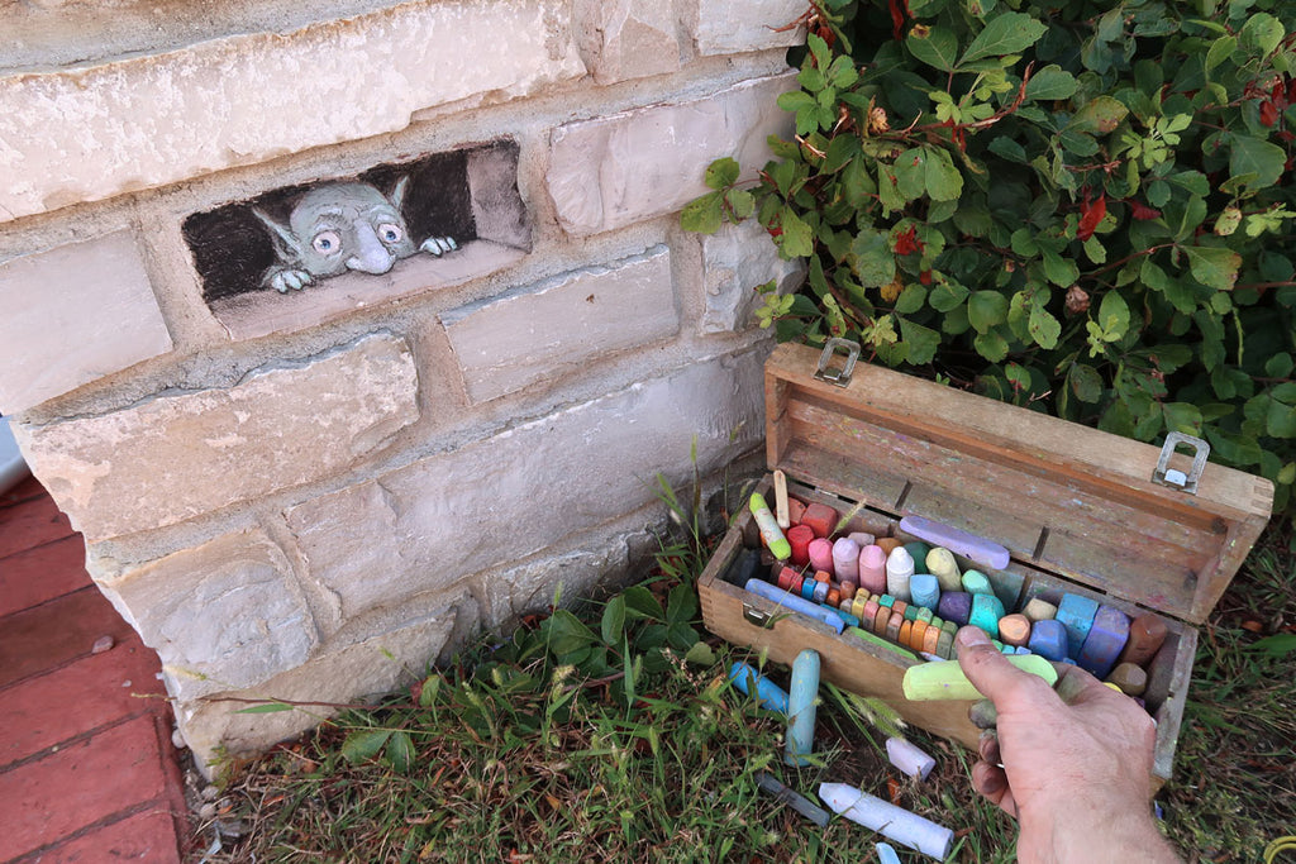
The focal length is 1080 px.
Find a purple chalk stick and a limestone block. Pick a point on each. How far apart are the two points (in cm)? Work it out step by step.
Purple chalk stick: at (957, 542), depth ≈ 80.9 cm
Limestone block: at (528, 483), depth ≈ 81.1 cm
Offset in the image plane ≈ 32.5 cm
Depth offset = 81.1 - 80.9 = 0.2 cm
Total distance = sqrt(offset in the image plane^2 + depth offset^2) = sqrt(32.5^2 + 0.2^2) = 32.5 cm
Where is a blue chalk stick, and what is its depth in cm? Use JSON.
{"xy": [803, 709], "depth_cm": 78.2}
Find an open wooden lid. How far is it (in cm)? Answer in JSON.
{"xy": [1018, 480], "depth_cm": 78.7}
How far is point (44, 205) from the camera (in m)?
0.575
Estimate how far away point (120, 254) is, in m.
0.606
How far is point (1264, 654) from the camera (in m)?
0.840
